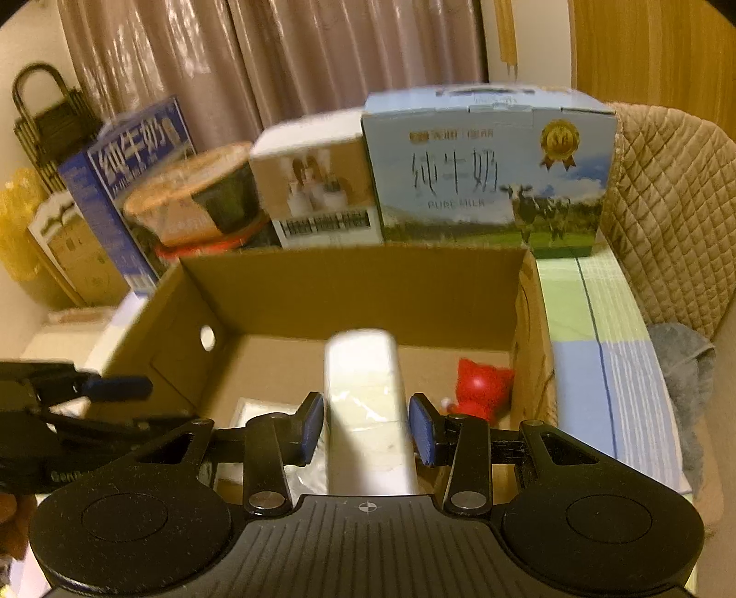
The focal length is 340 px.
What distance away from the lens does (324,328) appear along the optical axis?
351 millimetres

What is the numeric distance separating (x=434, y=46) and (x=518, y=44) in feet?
1.79

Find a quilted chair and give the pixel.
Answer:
(667, 221)

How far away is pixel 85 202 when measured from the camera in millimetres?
356

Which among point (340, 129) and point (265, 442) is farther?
point (340, 129)

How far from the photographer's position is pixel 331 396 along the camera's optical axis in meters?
0.14

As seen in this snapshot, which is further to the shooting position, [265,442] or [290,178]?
[290,178]

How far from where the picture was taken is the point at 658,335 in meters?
0.48

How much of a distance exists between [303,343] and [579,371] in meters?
0.29

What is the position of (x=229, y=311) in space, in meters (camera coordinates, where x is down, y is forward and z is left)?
(-0.009, 0.364, 0.154)

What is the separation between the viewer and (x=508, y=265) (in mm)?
238

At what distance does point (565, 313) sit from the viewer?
1.100 feet

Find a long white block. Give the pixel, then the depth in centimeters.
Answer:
[361, 368], 15.0 centimeters

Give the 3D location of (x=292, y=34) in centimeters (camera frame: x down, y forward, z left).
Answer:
(-102.2, 90.4, 27.0)

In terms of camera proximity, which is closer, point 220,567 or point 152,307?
point 220,567

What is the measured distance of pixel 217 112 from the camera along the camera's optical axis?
115.6 cm

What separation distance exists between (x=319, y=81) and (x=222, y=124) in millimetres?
460

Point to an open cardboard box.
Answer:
[359,285]

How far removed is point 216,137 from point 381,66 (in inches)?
29.80

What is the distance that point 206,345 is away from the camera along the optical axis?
0.36 metres
